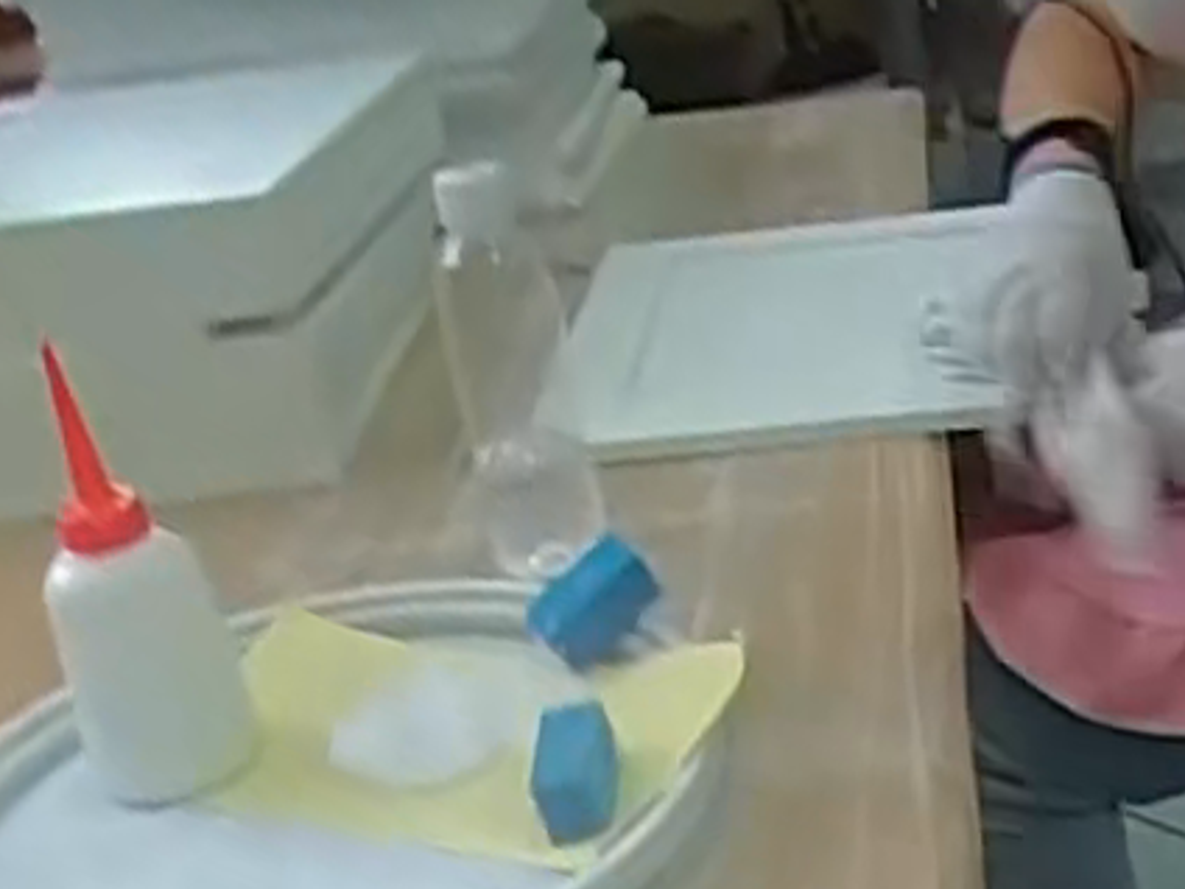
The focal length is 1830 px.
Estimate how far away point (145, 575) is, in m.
0.641
